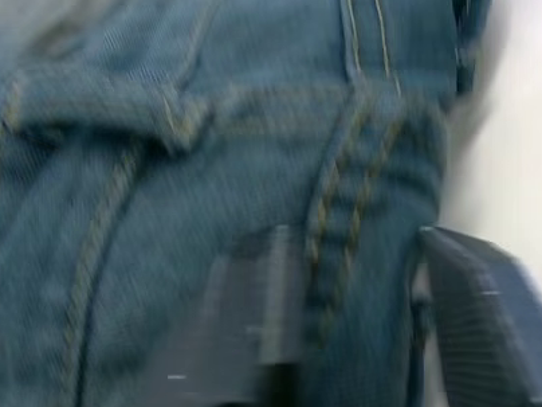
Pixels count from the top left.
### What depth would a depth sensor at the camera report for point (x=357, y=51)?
around 0.126 m

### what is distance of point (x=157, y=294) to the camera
around 0.104 m

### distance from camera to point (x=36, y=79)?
around 0.126 m

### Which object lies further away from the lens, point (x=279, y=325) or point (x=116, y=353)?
point (x=116, y=353)

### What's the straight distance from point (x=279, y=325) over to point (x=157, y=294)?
around 0.045 m

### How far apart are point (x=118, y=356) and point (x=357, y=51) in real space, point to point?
around 0.086 m

